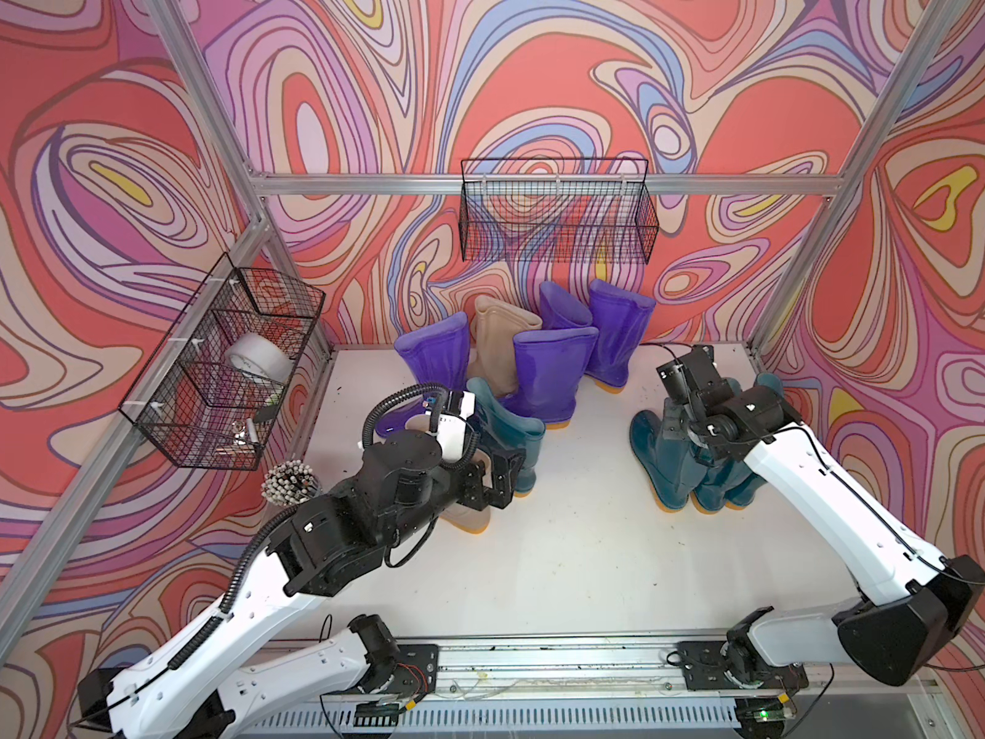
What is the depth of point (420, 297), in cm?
114.9
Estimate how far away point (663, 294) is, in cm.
115.9
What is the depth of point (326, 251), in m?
1.04
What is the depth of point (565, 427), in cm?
106.0
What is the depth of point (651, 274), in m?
1.11
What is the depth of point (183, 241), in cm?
74.4
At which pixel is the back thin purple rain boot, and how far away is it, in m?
(561, 309), 0.988 m
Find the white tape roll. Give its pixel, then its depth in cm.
(253, 353), 75.3 cm
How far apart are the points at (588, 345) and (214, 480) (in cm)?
74.8
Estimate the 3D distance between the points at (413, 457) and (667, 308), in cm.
93.7
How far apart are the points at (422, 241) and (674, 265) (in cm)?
59.8
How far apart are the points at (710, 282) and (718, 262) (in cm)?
6.0
